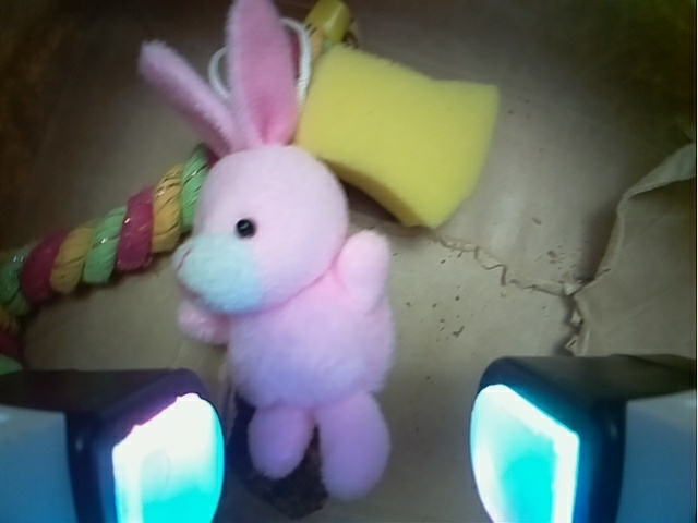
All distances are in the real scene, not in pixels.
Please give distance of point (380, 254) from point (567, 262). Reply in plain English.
A string stretched from point (380, 254) to point (567, 262) would measure 83 millimetres.
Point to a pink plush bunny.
(289, 316)
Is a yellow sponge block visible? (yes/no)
Yes
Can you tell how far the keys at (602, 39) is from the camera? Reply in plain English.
This photo doesn't show any keys.
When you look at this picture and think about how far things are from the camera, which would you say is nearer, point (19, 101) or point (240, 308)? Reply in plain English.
Depth-wise, of point (19, 101) and point (240, 308), the nearer is point (240, 308).
